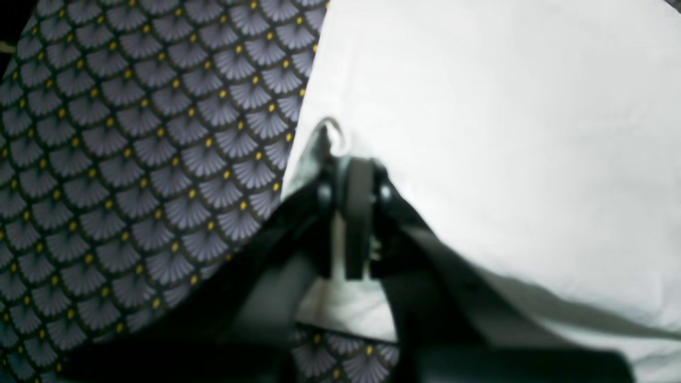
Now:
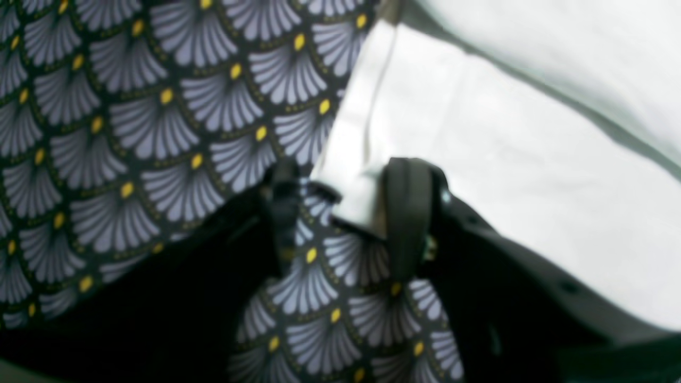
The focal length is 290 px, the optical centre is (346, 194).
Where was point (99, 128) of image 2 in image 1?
[138, 270]
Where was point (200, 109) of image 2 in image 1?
[193, 250]
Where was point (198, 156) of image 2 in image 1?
[194, 276]
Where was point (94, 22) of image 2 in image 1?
[132, 212]
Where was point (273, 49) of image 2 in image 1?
[230, 210]
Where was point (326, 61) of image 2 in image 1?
[260, 212]
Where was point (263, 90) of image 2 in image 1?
[226, 233]
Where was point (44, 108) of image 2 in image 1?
[107, 263]
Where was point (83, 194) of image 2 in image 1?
[131, 309]
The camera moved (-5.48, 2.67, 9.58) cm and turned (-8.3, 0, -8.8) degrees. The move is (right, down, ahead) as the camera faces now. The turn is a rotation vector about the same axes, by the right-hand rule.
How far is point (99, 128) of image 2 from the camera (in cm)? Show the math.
Same point in image 1: (138, 270)
Lens distortion: small
Corrected for the turn = (138, 270) rotated by (8.3, 0, 8.8) degrees = (136, 195)
Parallax in y = 195 - 128 = 67 px
Pixels from centre = 195 - 194 = 1 px
Depth = (focal length * move down - pixels from centre * move ahead) / parallax = (290 * 2.67 - 1 * 9.58) / 67 = (774.3 - 9.58) / 67 = 764.72 / 67 = 11.4 cm
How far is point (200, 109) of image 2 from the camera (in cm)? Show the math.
Same point in image 1: (193, 250)
Lens distortion: small
Corrected for the turn = (193, 250) rotated by (8.3, 0, 8.8) degrees = (191, 184)
Parallax in y = 184 - 109 = 75 px
Pixels from centre = 184 - 194 = -10 px
Depth = (focal length * move down - pixels from centre * move ahead) / parallax = (290 * 2.67 - (-10) * 9.58) / 75 = (774.3 - (-95.8)) / 75 = 870.1 / 75 = 11.6 cm
